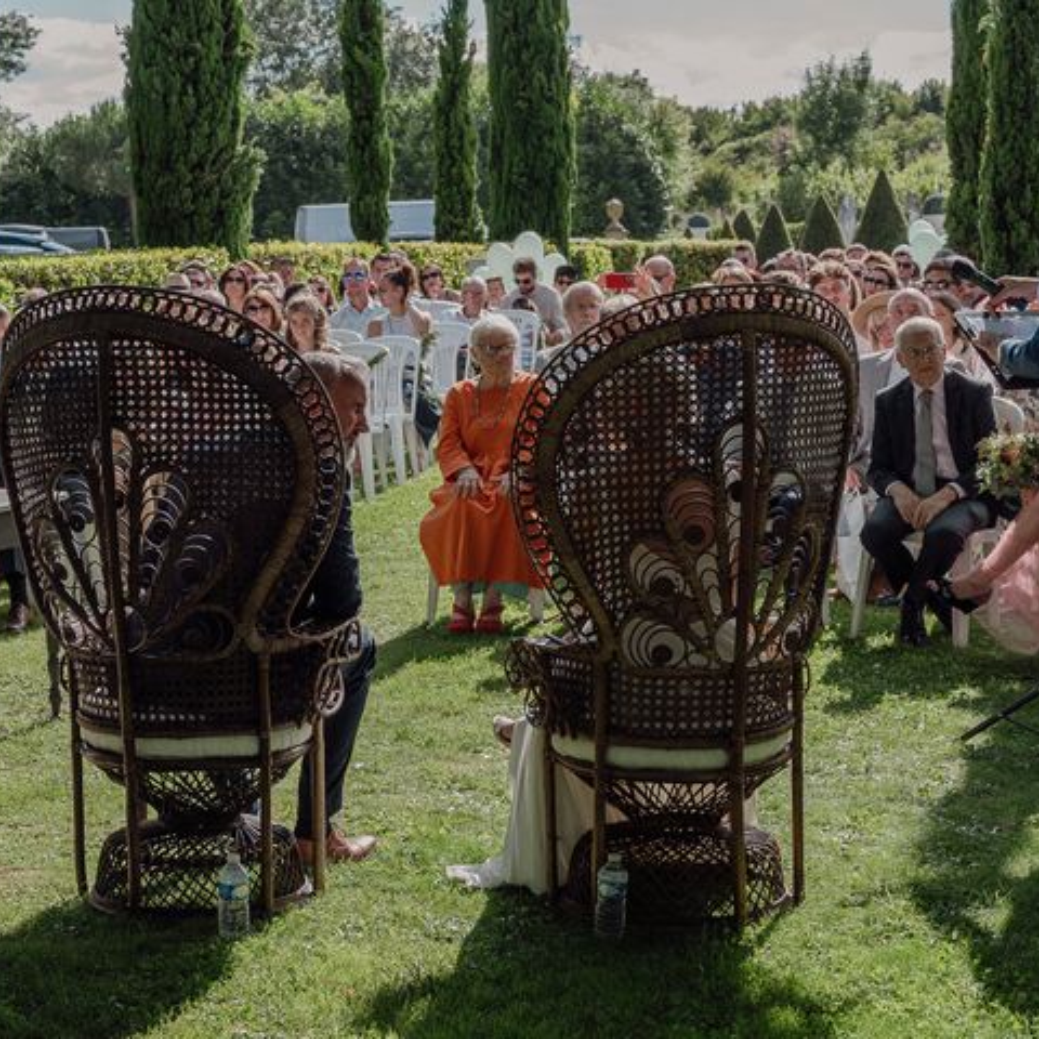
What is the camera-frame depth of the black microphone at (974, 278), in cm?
595.3
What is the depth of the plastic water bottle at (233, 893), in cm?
466.4
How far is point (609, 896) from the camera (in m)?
4.60
